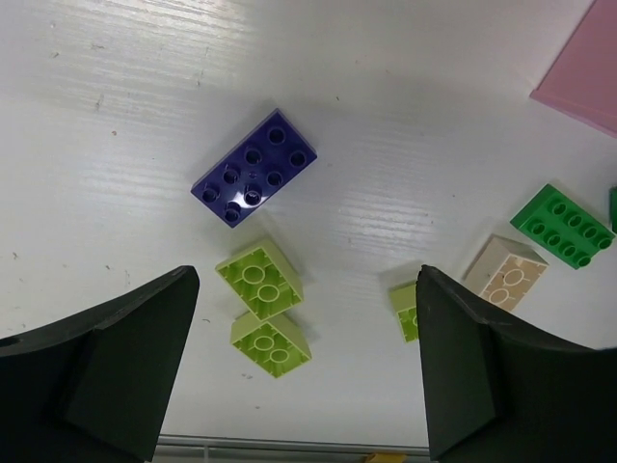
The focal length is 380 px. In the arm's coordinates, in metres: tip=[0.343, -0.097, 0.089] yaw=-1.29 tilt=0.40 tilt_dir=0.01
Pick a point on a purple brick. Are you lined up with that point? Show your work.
Purple brick: at (273, 153)
Going straight down, the gripper lands at: (283, 199)
Offset right in the image ≈ -0.005 m
Offset up in the image ≈ 0.030 m
Image right, in the arm's axes = (cos(yaw), sin(yaw)) = (cos(-1.29), sin(-1.29)) = (0.277, -0.961)
Image up, in the arm's axes = (-sin(yaw), cos(yaw)) = (0.961, 0.277)
Move = offset right × image right + offset up × image up = -0.005 × (0.277, -0.961) + 0.030 × (0.961, 0.277) = (0.027, 0.013) m
New position = tip + move = (0.343, -0.097) + (0.027, 0.013) = (0.370, -0.084) m
Distance to move = √(0.027² + 0.013²) = 0.030 m
Lined up (within 0.02 m)? 0.030 ≥ 0.02, so no
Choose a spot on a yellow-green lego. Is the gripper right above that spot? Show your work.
Yellow-green lego: at (273, 342)
Going straight down, the gripper lands at: (283, 199)
Offset right in the image ≈ -0.009 m
Offset up in the image ≈ -0.093 m
Image right, in the arm's axes = (cos(yaw), sin(yaw)) = (cos(-1.29), sin(-1.29)) = (0.277, -0.961)
Image up, in the arm's axes = (-sin(yaw), cos(yaw)) = (0.961, 0.277)
Move = offset right × image right + offset up × image up = -0.009 × (0.277, -0.961) + (-0.093) × (0.961, 0.277) = (-0.092, -0.017) m
New position = tip + move = (0.343, -0.097) + (-0.092, -0.017) = (0.251, -0.114) m
Distance to move = √((-0.092)² + (-0.017)²) = 0.094 m
Lined up (within 0.02 m)? 0.094 ≥ 0.02, so no
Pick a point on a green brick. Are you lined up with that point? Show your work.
Green brick: at (551, 219)
Going straight down, the gripper lands at: (283, 199)
Offset right in the image ≈ 0.162 m
Offset up in the image ≈ -0.015 m
Image right, in the arm's axes = (cos(yaw), sin(yaw)) = (cos(-1.29), sin(-1.29)) = (0.277, -0.961)
Image up, in the arm's axes = (-sin(yaw), cos(yaw)) = (0.961, 0.277)
Move = offset right × image right + offset up × image up = 0.162 × (0.277, -0.961) + (-0.015) × (0.961, 0.277) = (0.030, -0.160) m
New position = tip + move = (0.343, -0.097) + (0.030, -0.160) = (0.373, -0.257) m
Distance to move = √(0.030² + (-0.160)²) = 0.163 m
Lined up (within 0.02 m)? 0.163 ≥ 0.02, so no
